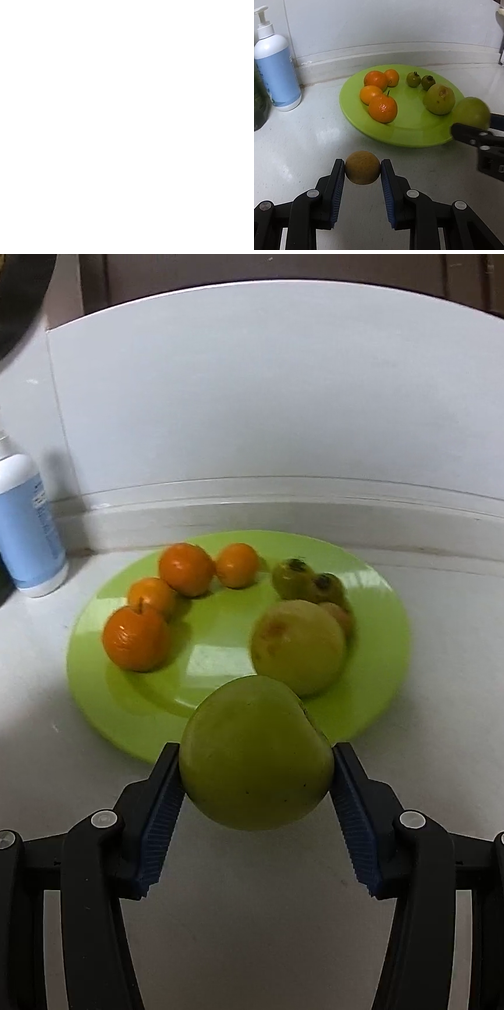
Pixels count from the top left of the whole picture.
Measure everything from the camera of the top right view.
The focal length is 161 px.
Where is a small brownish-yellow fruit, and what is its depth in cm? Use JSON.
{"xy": [362, 170], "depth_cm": 11.0}
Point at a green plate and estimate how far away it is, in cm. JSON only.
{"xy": [406, 134], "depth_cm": 20.5}
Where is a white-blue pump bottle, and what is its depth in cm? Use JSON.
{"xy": [275, 68], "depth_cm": 20.6}
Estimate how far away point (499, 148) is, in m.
0.08
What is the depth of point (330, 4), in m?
0.24
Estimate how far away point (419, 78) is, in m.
0.28
